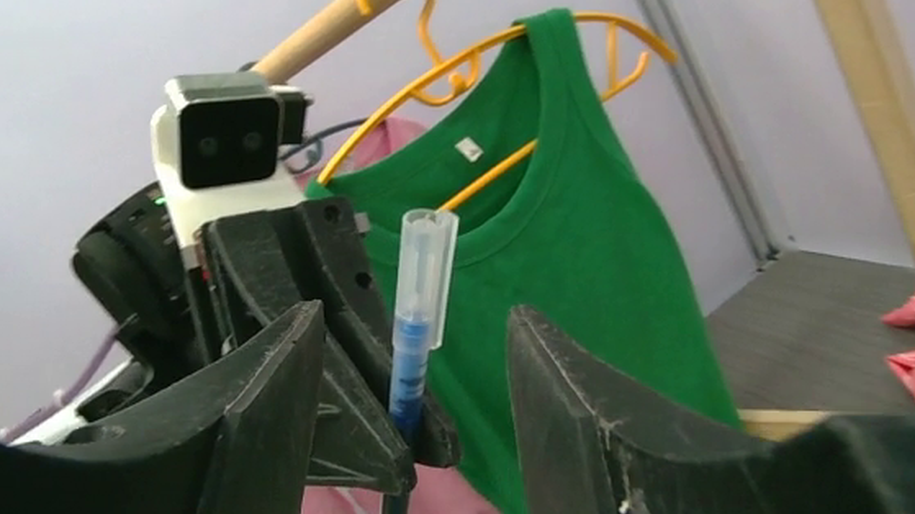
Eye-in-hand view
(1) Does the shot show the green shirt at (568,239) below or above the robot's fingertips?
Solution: The green shirt at (568,239) appears above the robot's fingertips in the shot.
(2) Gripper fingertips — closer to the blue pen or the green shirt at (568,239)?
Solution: The blue pen — that one's closer.
